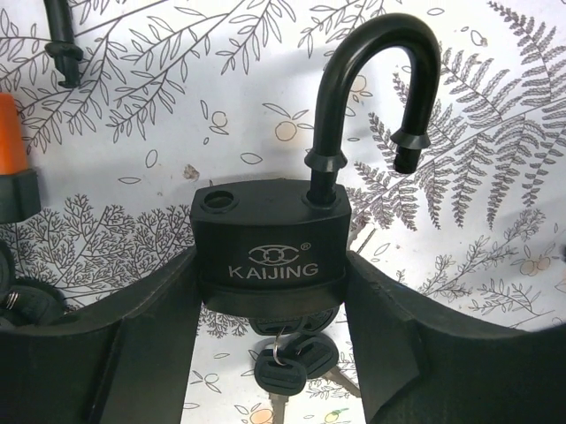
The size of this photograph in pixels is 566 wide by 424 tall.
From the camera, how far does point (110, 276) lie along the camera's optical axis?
0.147 meters

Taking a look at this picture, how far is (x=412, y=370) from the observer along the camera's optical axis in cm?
7.2

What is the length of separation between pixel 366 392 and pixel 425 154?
103mm

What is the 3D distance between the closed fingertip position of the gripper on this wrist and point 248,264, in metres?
0.032

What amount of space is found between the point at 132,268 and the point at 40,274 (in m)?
0.036

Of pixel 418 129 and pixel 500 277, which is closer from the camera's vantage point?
pixel 418 129

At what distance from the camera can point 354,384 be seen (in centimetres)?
19.7

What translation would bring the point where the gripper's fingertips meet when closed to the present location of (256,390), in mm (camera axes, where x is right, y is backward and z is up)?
(-9, -36, -77)

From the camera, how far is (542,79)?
0.152 meters

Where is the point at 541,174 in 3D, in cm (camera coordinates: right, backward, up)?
(13.2, -17.0, 2.0)

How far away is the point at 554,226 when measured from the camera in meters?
0.183

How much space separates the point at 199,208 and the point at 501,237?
0.517 feet

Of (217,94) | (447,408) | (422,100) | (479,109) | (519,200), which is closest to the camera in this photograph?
(447,408)

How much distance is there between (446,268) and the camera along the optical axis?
180 mm

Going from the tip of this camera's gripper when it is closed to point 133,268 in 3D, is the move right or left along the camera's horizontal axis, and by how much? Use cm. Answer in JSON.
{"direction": "left", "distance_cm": 5.9}

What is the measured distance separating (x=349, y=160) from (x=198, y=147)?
0.063 meters

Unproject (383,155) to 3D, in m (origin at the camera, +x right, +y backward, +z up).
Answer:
(0.047, -0.151, 0.026)

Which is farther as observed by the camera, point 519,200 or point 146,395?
point 519,200

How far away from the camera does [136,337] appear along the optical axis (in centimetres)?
7.7

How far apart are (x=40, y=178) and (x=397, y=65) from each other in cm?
14.5

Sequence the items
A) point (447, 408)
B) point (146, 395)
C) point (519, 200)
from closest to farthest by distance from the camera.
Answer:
point (447, 408), point (146, 395), point (519, 200)

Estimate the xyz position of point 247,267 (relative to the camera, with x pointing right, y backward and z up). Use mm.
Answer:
(-10, -119, -18)

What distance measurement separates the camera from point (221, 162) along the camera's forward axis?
13.9cm

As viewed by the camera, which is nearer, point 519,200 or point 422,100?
point 422,100

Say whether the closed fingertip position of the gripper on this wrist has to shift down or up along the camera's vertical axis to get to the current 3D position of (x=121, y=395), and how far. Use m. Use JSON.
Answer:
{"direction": "down", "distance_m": 0.019}

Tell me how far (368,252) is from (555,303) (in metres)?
0.133

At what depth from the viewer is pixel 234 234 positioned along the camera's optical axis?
112mm
